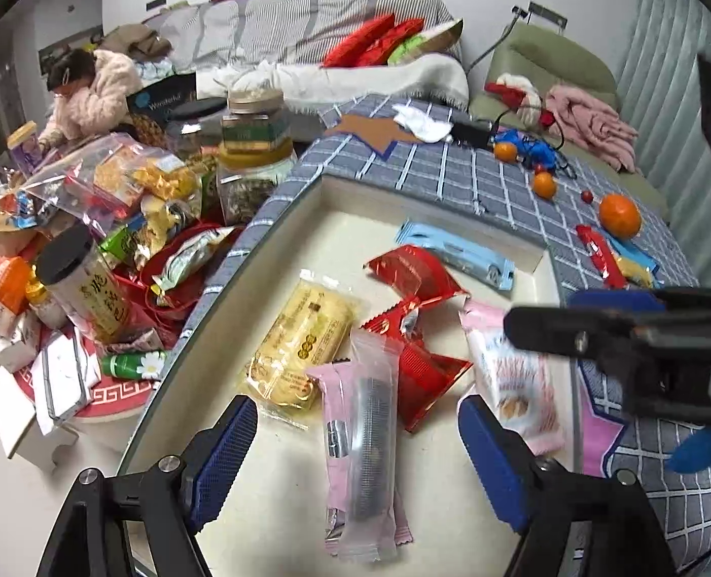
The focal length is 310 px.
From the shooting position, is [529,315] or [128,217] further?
[128,217]

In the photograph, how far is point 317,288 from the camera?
0.612ft

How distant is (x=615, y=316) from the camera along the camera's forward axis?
6.6 centimetres

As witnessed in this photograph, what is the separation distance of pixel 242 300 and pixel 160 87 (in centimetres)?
70.0

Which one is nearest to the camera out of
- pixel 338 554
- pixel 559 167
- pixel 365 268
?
pixel 338 554

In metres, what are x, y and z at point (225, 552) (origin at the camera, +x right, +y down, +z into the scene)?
(-0.061, 0.120, 0.096)

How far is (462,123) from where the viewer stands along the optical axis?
16.19 inches

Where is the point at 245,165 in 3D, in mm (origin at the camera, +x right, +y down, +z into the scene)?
(-139, -159, 361)

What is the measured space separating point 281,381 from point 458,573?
135 millimetres

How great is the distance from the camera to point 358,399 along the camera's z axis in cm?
12.7

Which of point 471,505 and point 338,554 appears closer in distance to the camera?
point 338,554

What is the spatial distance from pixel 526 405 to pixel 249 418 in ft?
0.42

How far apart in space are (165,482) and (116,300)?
0.39 m

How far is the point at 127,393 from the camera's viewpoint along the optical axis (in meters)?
0.31

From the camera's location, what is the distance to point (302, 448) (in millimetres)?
136

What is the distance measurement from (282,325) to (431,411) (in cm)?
9.4

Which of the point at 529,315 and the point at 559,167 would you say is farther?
the point at 559,167

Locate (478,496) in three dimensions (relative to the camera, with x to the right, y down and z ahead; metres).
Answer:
(0.064, 0.105, 0.125)

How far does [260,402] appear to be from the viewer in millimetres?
142

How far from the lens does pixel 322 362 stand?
156 mm

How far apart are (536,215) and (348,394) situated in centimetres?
32.0

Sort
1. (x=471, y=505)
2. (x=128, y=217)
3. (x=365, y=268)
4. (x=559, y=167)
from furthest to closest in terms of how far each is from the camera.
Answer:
(x=559, y=167) > (x=128, y=217) > (x=365, y=268) > (x=471, y=505)

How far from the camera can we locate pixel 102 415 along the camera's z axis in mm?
288
